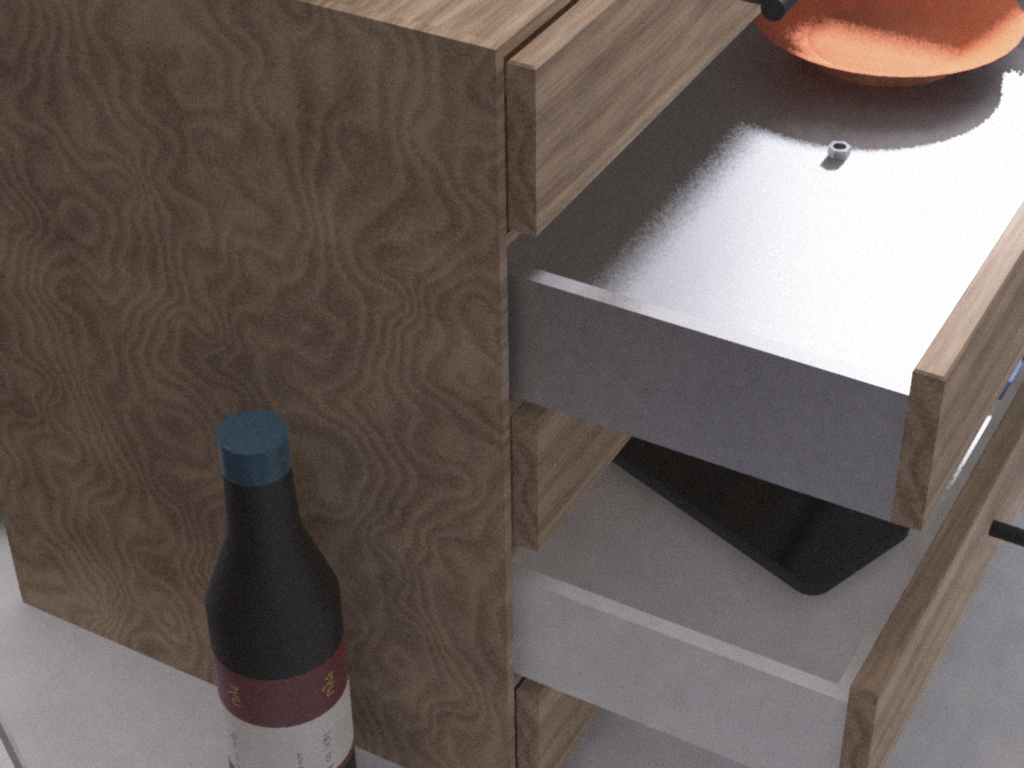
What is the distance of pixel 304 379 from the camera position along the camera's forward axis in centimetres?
81.6

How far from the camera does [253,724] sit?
33.45 inches

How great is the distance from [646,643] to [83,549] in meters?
0.325

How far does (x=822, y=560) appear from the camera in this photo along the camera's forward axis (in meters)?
0.912

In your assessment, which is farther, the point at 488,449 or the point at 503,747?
the point at 503,747

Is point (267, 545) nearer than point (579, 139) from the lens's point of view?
No

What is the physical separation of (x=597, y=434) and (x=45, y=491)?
12.07 inches

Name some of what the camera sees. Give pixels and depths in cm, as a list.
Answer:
- plate (897,37): 100.6 cm

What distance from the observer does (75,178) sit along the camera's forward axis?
2.687 ft

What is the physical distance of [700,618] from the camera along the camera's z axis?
894 millimetres

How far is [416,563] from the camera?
846mm

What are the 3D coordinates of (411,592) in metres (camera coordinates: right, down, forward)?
(-0.046, 0.095, 0.860)

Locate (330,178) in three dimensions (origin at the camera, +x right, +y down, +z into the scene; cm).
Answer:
(-7.1, -8.1, 74.2)

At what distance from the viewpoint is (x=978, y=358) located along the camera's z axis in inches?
27.60

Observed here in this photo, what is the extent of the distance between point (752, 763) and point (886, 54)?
38.8 centimetres

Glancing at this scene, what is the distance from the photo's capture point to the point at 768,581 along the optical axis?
913 millimetres

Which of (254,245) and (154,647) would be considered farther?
(154,647)

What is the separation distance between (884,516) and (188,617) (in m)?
0.403
